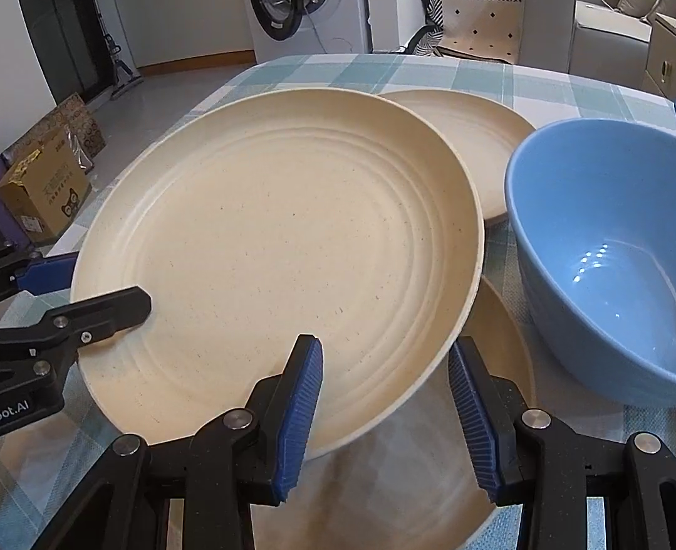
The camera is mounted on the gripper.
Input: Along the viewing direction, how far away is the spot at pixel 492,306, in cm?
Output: Approx. 17.5 cm.
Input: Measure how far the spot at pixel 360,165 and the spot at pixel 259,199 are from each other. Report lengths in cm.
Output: Approx. 5.5 cm.
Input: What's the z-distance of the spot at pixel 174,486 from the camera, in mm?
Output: Approx. 68 mm.
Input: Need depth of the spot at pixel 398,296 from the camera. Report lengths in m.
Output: Approx. 0.152 m.
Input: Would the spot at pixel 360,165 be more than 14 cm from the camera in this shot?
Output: Yes.
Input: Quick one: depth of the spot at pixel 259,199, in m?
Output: Approx. 0.194 m.
